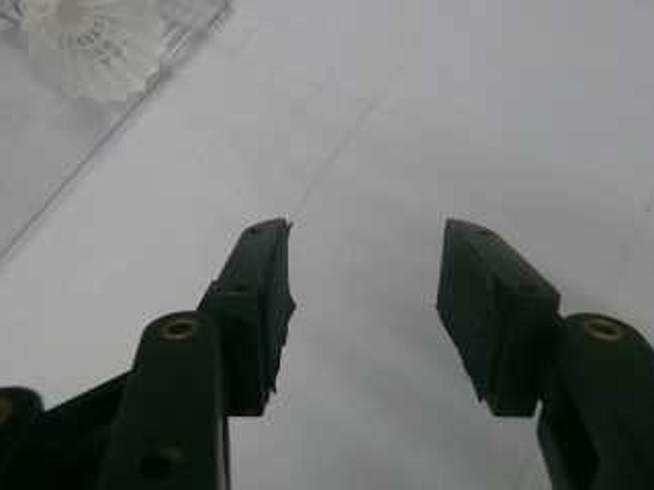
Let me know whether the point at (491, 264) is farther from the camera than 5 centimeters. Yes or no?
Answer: yes
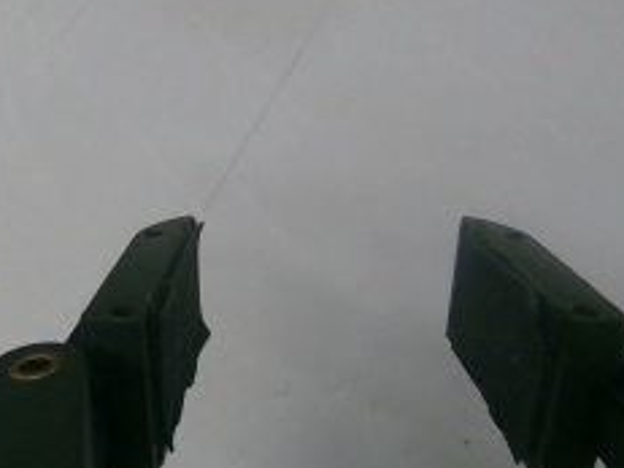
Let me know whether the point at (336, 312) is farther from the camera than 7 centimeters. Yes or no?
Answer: yes
